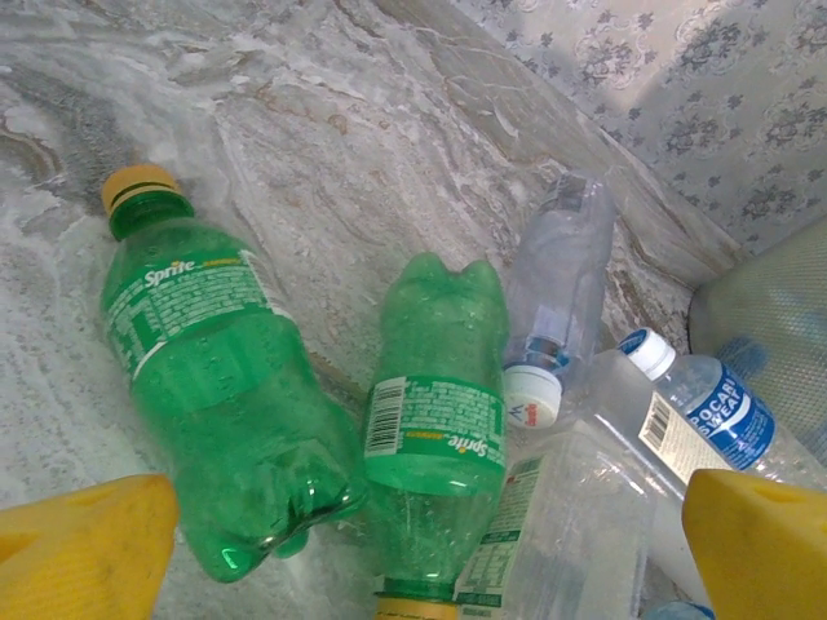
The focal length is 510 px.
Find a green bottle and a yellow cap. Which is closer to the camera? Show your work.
Green bottle: pixel (265, 452), depth ~ 14.9 cm
Yellow cap: pixel (131, 181), depth ~ 20.1 cm
Comparison: 14.9 < 20.1
Closer: green bottle
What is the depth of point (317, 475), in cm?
14.9
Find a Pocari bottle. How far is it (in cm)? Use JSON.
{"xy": [556, 289], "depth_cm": 26.9}
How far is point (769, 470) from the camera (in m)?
0.286
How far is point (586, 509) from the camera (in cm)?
21.4
